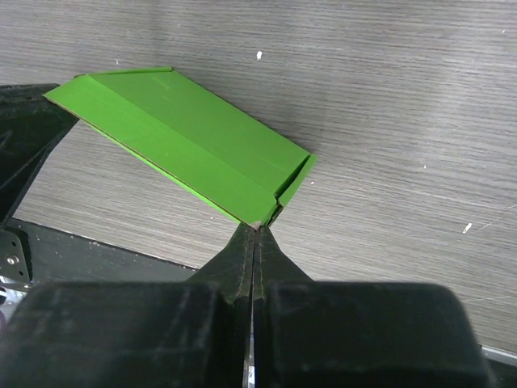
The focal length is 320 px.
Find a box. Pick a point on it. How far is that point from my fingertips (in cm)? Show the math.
Where the fingertips would meet: pixel (253, 232), depth ≈ 14.9 cm
Box: pixel (194, 145), depth ≈ 15.9 cm
Ahead = object depth − fingertip depth = 15.9 − 14.9 = 1.0 cm
Right of the fingertips ≈ -3.0 cm
Down from the fingertips ≈ -4.2 cm
Straight-line distance = √(ahead² + right² + down²) = √(1.0² + (-3.0)² + (-4.2)²) = 5.3 cm
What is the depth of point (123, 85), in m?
0.175
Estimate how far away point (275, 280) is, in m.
0.081
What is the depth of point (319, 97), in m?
0.212
